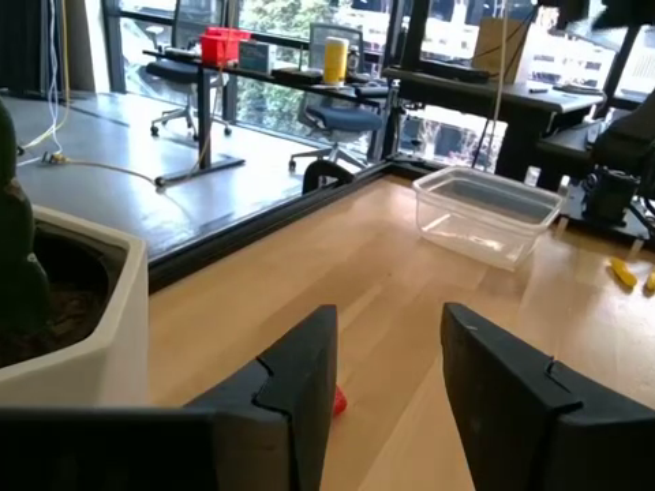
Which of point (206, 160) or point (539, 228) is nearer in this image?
point (539, 228)

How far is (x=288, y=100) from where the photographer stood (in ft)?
11.67

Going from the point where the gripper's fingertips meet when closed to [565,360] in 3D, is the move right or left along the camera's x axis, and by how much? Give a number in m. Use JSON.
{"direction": "right", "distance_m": 0.199}

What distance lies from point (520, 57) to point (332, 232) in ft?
2.89

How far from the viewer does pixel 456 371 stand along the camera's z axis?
9.1cm

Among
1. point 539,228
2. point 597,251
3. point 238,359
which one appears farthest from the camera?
point 597,251

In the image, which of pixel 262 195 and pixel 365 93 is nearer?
pixel 365 93

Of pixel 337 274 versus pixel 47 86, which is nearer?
pixel 337 274

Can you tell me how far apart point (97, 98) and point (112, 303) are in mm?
5466

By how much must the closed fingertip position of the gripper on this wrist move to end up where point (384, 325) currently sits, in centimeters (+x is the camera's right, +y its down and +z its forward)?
(3.7, 5.3, 29.6)

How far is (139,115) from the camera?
4464mm

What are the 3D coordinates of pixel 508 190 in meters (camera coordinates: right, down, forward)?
(0.266, -0.081, 0.637)

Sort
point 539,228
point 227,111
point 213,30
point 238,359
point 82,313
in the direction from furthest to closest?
point 227,111 > point 213,30 > point 539,228 > point 238,359 > point 82,313

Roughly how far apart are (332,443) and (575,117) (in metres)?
1.14

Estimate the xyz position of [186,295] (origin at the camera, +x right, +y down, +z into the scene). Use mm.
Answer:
(-129, 46, 412)

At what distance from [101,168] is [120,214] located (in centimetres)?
80.8

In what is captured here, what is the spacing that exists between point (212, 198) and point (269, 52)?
3.418ft

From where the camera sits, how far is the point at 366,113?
324.5 centimetres

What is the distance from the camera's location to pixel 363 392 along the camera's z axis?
32.6cm

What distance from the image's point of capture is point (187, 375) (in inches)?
12.73

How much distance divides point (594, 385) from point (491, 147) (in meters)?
1.12

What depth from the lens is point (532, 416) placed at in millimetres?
61

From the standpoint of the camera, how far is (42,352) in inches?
5.98

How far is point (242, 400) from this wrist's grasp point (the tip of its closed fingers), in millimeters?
55

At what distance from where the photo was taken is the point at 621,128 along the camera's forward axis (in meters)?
0.63

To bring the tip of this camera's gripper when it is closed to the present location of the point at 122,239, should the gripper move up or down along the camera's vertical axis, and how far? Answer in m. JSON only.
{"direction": "up", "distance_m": 0.022}

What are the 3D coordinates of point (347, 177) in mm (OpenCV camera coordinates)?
(31, -104, 685)
